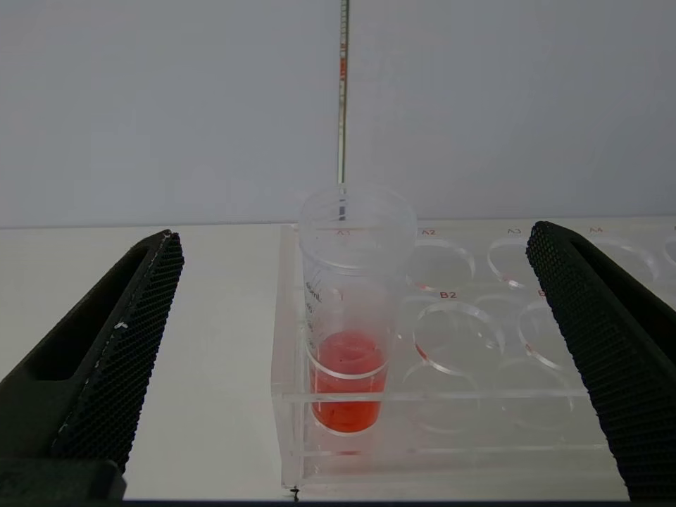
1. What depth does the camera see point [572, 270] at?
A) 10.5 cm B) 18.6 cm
A)
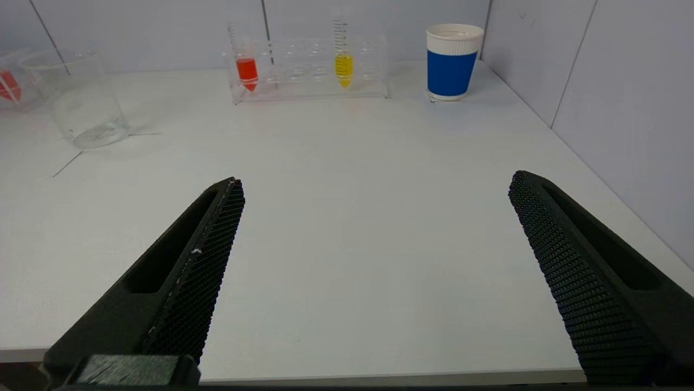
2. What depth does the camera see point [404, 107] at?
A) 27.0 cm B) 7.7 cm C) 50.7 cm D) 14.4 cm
C)
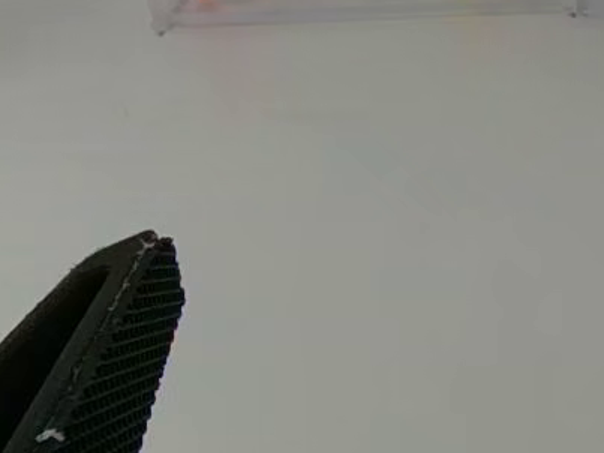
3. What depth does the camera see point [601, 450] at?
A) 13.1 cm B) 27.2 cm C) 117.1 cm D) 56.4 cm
B)
